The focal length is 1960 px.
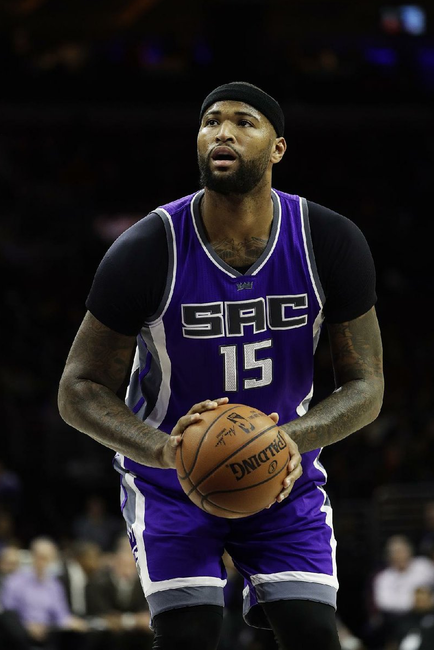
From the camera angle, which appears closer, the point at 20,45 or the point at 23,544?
the point at 23,544

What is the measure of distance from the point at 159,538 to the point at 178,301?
0.86 m

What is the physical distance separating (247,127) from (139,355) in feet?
3.47

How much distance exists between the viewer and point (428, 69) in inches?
1669

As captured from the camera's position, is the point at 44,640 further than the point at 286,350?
Yes

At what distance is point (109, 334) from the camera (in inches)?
280

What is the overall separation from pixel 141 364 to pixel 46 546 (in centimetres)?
1107

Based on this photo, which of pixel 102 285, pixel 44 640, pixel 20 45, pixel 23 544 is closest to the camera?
pixel 102 285

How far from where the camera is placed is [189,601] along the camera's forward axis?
687 cm

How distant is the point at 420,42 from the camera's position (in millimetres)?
43311

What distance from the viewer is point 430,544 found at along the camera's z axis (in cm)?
2117

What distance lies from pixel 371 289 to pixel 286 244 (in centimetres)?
37

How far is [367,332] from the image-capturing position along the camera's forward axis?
7473 millimetres

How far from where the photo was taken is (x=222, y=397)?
7.00 meters

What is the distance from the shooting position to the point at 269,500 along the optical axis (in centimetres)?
643

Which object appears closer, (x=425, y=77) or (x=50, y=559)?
(x=50, y=559)

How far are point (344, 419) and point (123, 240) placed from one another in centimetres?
104

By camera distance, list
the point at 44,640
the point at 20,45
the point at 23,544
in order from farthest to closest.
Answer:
1. the point at 20,45
2. the point at 23,544
3. the point at 44,640

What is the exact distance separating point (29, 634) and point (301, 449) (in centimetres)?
1014

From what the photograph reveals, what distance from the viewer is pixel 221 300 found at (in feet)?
23.5

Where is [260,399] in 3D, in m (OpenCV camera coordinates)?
(0.16, 0.28, 7.24)

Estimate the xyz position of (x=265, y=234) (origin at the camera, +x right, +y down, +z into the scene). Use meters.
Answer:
(0.18, -0.34, 7.41)

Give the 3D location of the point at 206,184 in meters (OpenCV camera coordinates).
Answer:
(-0.04, -0.51, 7.12)
